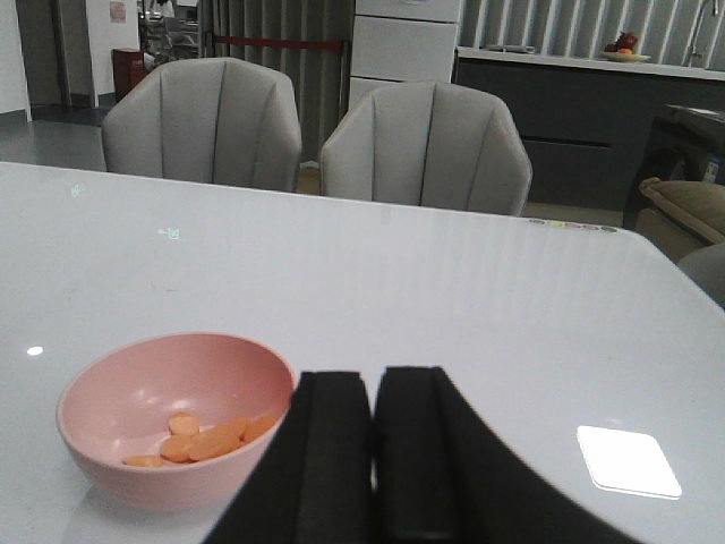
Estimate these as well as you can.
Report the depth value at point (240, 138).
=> 139.5 cm
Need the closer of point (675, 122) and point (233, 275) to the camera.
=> point (233, 275)
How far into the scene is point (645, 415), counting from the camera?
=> 45.0 cm
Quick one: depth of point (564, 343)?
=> 54.5 cm
